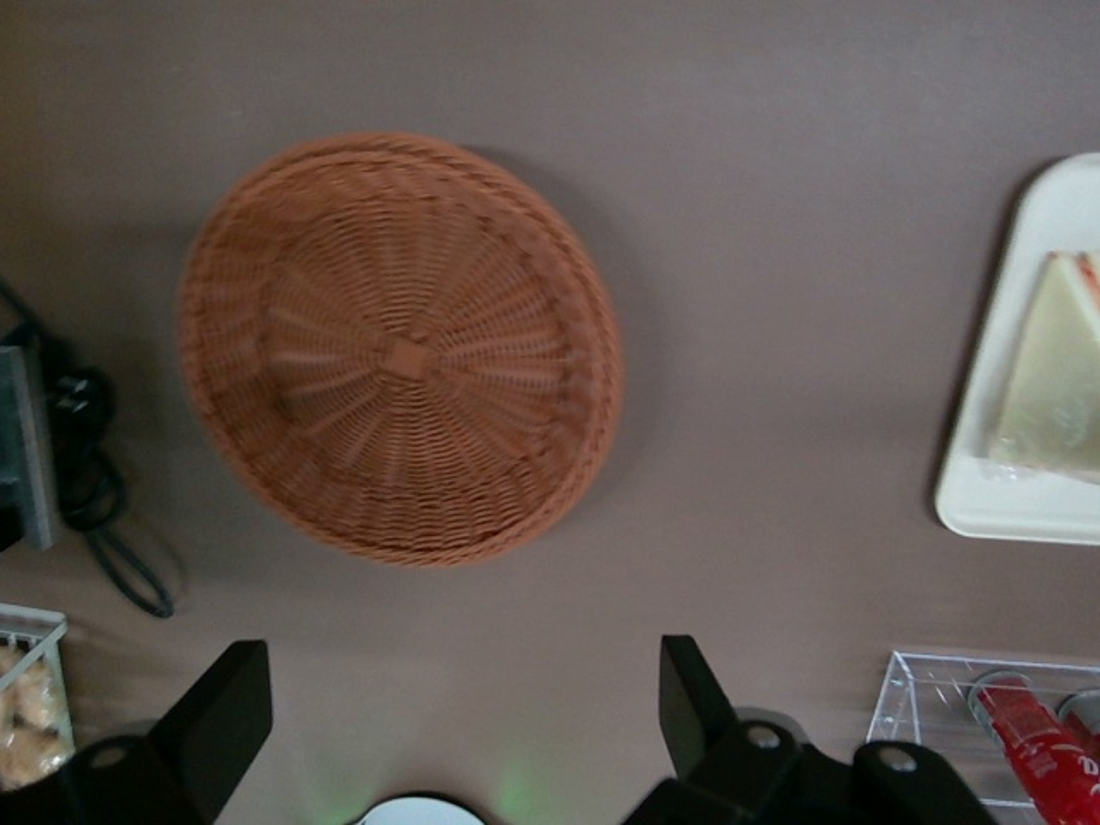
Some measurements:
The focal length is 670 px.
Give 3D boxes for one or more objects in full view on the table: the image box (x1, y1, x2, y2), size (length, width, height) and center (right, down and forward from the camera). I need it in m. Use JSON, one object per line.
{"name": "brown wicker basket", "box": [180, 134, 622, 565], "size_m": [0.281, 0.280, 0.057], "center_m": [-0.097, -0.035, 0.456]}

